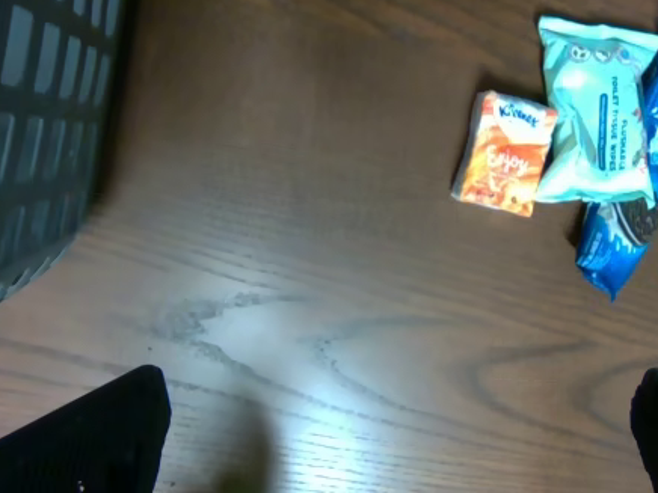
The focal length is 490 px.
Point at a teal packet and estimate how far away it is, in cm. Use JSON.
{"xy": [599, 56], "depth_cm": 31.0}
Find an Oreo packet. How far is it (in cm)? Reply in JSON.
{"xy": [621, 226], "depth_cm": 33.4}
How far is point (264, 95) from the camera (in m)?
0.313
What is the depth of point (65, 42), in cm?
19.6
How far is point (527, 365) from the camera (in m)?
0.369
